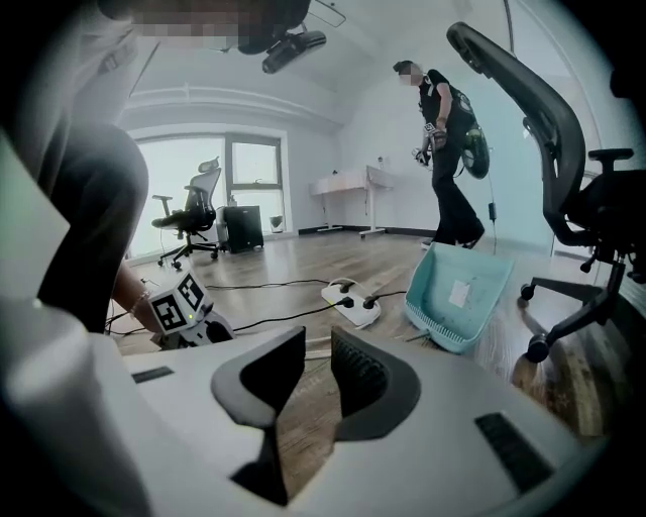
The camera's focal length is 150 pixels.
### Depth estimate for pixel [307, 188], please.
2.57 m

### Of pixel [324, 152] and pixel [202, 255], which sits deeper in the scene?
Pixel [324, 152]

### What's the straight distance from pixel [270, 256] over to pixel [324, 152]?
2.43 m

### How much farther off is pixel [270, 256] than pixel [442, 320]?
0.92 m

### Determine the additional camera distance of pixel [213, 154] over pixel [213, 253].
0.51 m

